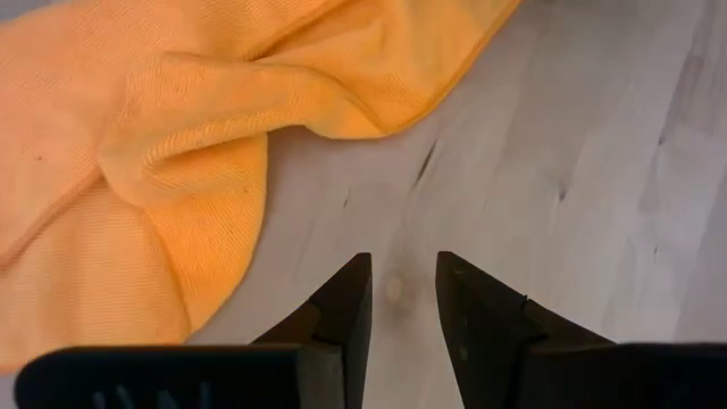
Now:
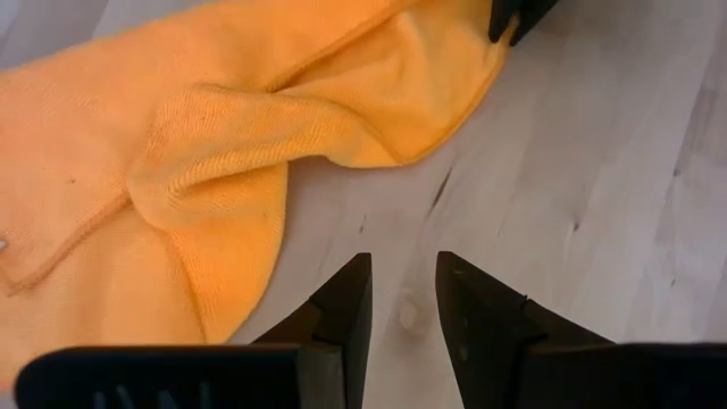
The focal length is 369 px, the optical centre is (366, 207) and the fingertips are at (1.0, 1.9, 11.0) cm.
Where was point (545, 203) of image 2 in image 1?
[531, 174]
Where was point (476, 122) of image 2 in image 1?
[462, 90]
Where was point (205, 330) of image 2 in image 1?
[187, 308]
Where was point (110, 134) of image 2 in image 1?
[77, 107]
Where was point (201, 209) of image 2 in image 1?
[177, 184]
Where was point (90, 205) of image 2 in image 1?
[60, 182]
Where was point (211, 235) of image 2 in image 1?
[190, 211]
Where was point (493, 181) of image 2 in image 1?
[479, 152]
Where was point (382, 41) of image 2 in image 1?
[364, 7]
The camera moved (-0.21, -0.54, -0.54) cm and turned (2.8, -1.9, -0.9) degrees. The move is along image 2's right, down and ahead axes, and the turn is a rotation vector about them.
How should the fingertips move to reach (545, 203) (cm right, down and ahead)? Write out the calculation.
Match in image 1: (531, 174)
Lens distortion: small
With the camera's turn undone = (531, 174) rotated by (-2.8, 1.9, 0.9) degrees = (546, 194)
Disparity in y = 194 - 203 = -9 px, too small to triangulate
Depth by eye ≈ 22.8 cm
Right of the camera = (x - centre x) × depth / focal length = (545 - 366) × 22.8 / 369 = 11.1 cm
Down from the camera = (y - centre y) × depth / focal length = (203 - 207) × 22.8 / 369 = -0.2 cm
From the fingertips = (right, down, depth) - fingertips = (11.1, -0.2, 22.8) - (1.0, 1.9, 11.0) = (10.1, -2.1, 11.8) cm
Between the fingers? no
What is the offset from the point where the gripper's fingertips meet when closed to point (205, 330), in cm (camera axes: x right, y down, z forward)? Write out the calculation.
Match in image 1: (187, 308)
Lens distortion: small
With the camera's turn undone = (187, 308) rotated by (-2.8, 1.9, 0.9) degrees = (198, 323)
Disparity in x = 198 - 205 = -7 px, too small to triangulate
Depth by eye ≈ 20.3 cm
Right of the camera = (x - centre x) × depth / focal length = (205 - 366) × 20.3 / 369 = -8.9 cm
Down from the camera = (y - centre y) × depth / focal length = (330 - 207) × 20.3 / 369 = 6.8 cm
From the fingertips = (right, down, depth) - fingertips = (-8.9, 6.8, 20.3) - (1.0, 1.9, 11.0) = (-9.9, 4.9, 9.3) cm
Between the fingers? no
